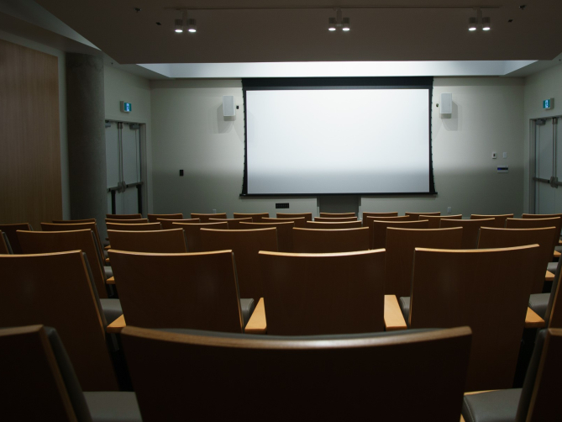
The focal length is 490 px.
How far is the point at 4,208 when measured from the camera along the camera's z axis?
7.26 metres

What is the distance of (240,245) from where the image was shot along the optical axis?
2913 millimetres

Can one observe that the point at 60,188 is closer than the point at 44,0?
No

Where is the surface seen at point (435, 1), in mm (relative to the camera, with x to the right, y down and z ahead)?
(1680, -2282, 5135)

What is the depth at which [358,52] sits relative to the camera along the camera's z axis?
7219 mm

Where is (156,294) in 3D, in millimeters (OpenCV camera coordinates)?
(-465, 316, 1906)

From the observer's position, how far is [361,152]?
10446 mm

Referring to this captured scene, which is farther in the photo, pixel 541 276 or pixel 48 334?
pixel 541 276

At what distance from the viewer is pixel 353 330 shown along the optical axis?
1811 mm

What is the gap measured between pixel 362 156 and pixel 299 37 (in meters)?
4.31

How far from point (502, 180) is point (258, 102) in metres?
5.62

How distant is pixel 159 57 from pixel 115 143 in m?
2.80

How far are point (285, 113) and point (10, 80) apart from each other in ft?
16.5

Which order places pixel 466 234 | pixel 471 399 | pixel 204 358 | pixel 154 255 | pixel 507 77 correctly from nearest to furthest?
pixel 204 358 → pixel 471 399 → pixel 154 255 → pixel 466 234 → pixel 507 77

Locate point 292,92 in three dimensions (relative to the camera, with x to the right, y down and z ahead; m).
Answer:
(0.27, -2.53, 10.46)

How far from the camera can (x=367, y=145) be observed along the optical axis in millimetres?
10423

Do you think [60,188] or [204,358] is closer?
[204,358]

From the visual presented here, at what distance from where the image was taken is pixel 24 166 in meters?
7.65

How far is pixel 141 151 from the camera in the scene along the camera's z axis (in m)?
10.9

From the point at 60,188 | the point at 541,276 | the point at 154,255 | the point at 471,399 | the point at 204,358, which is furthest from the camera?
the point at 60,188

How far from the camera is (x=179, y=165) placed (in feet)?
36.2

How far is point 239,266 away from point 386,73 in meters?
8.10

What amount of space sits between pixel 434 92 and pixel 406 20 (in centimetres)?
483
